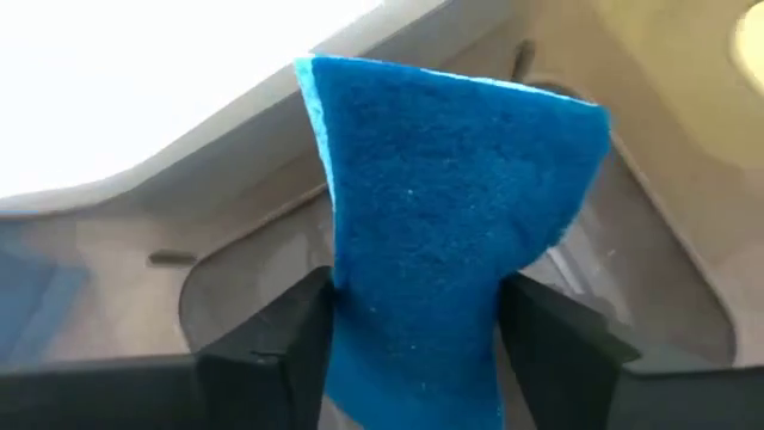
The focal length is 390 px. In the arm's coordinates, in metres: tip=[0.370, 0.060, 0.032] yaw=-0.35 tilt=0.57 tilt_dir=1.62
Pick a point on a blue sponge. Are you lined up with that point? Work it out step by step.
Blue sponge: pixel (430, 215)
Spot straight below the gripper: (421, 284)
Gap right in the picture ≈ 0.006 m
Gap up in the picture ≈ 0.015 m
Picture right, in the arm's axes = (cos(yaw), sin(yaw)) = (cos(-0.35), sin(-0.35)) = (0.939, -0.343)
Picture up, in the arm's axes = (-sin(yaw), cos(yaw)) = (0.343, 0.939)
Move = gap right × picture right + gap up × picture up = 0.006 × (0.939, -0.343) + 0.015 × (0.343, 0.939) = (0.011, 0.012) m
Goal = tip + move = (0.370, 0.060) + (0.011, 0.012) = (0.381, 0.072) m
Distance to move = √(0.011² + 0.012²) = 0.016 m
Lined up (within 0.02 m)? 0.016 < 0.02, so yes
